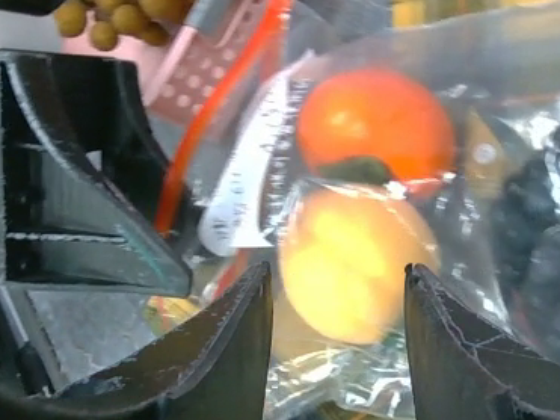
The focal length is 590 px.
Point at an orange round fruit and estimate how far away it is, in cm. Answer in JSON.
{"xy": [372, 111], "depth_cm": 29.0}
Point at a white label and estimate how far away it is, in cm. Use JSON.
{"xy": [228, 225], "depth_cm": 28.6}
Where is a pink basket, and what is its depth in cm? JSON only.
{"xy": [181, 73], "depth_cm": 38.1}
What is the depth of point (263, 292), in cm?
12.5
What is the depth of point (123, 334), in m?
0.43
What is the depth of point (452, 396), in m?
0.08
